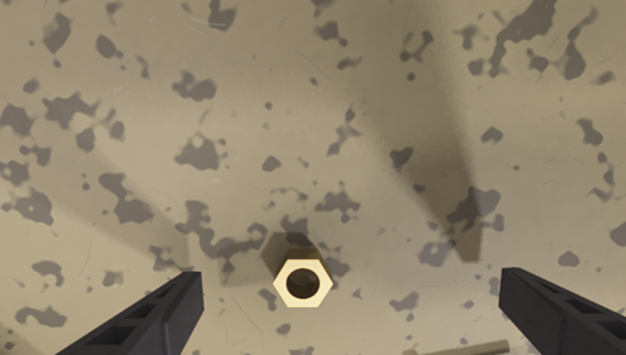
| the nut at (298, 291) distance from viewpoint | 11.8cm |
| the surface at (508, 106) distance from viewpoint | 11.0cm |
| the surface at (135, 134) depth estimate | 11.1cm |
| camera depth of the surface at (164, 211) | 11.6cm |
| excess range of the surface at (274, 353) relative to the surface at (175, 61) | 2.2cm |
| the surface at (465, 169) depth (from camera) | 11.4cm |
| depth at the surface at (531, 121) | 11.1cm |
